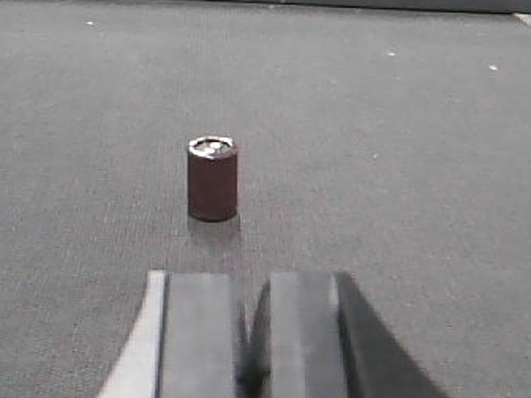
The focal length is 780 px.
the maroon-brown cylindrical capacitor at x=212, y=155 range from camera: 44cm
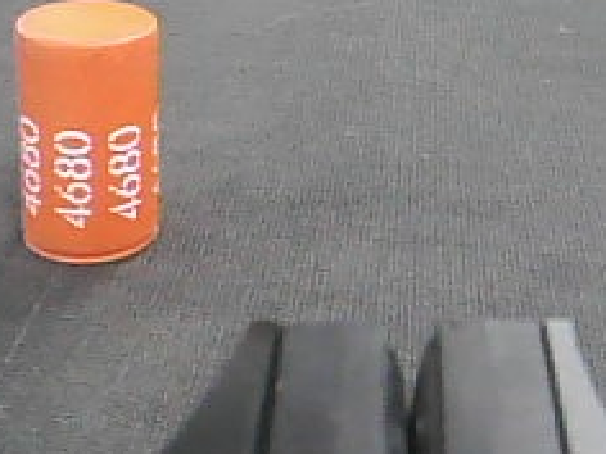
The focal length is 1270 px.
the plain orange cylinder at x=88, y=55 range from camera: 39cm
